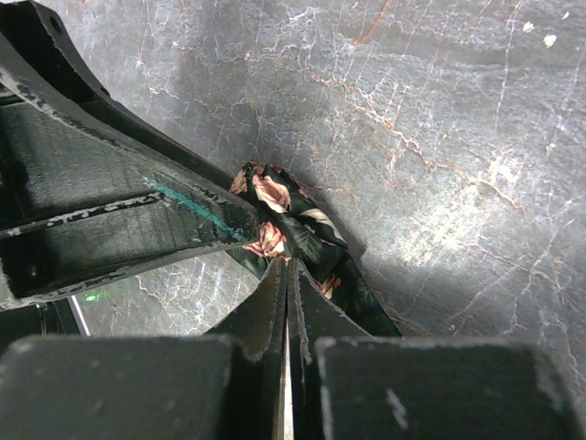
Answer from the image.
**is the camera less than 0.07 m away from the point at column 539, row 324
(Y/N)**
N

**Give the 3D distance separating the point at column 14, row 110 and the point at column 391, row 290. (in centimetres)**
About 13.2 cm

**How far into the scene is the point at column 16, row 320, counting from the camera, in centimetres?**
About 28.9 cm

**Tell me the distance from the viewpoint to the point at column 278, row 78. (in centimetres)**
About 17.1 cm

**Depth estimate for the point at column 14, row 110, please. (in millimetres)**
About 118 mm

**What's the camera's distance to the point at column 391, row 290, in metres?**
About 0.137 m

